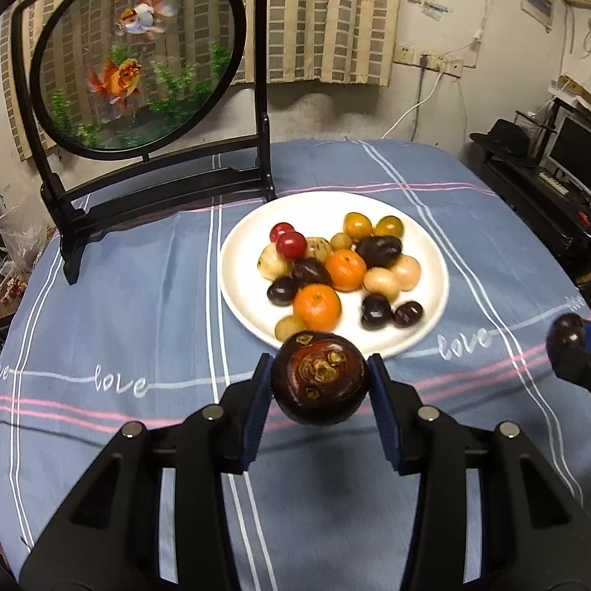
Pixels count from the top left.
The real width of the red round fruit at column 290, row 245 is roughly 2.9 centimetres.
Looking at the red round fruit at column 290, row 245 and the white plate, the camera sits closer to the red round fruit.
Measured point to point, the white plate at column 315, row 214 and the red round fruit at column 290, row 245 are 12.1 centimetres apart.
